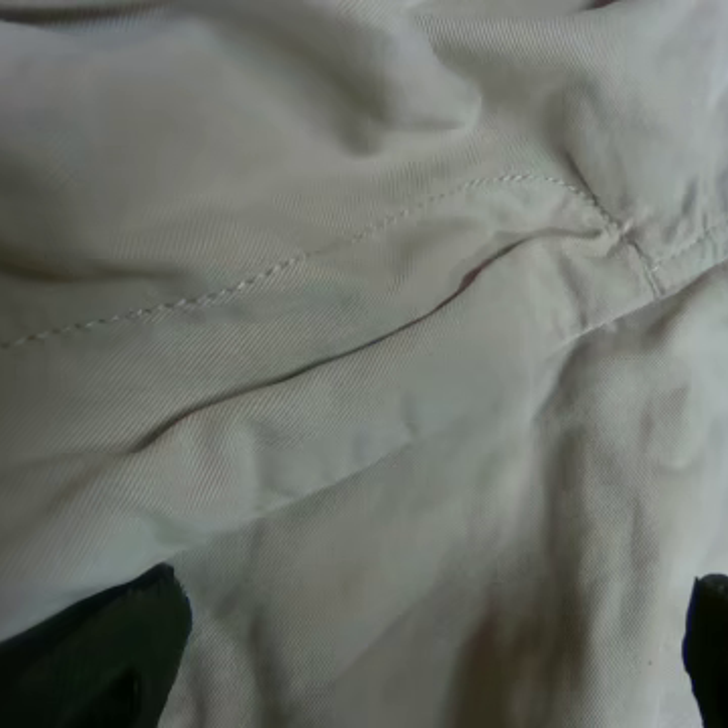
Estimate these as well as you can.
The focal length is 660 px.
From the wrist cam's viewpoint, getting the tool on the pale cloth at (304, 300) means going up.
